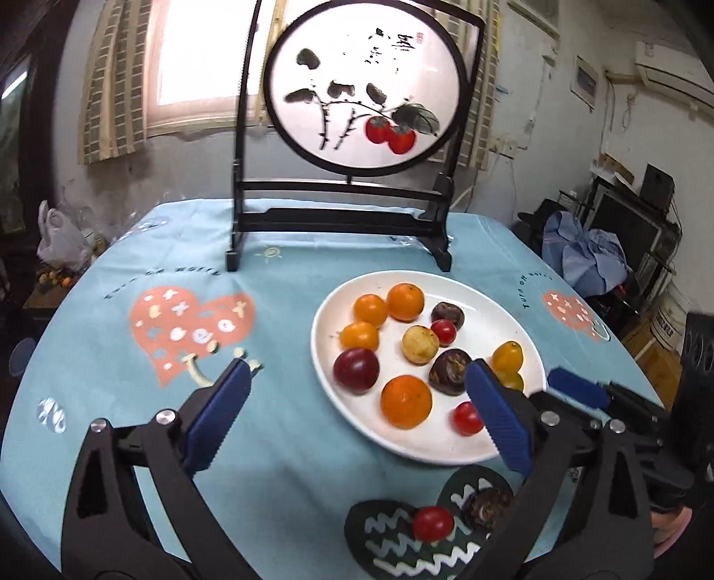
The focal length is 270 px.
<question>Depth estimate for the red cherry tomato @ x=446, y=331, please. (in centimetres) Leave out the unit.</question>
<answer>28.4</answer>
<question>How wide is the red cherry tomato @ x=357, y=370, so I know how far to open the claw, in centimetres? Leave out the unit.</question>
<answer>3.8</answer>
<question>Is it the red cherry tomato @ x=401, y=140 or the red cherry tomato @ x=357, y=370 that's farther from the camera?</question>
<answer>red cherry tomato @ x=401, y=140</answer>
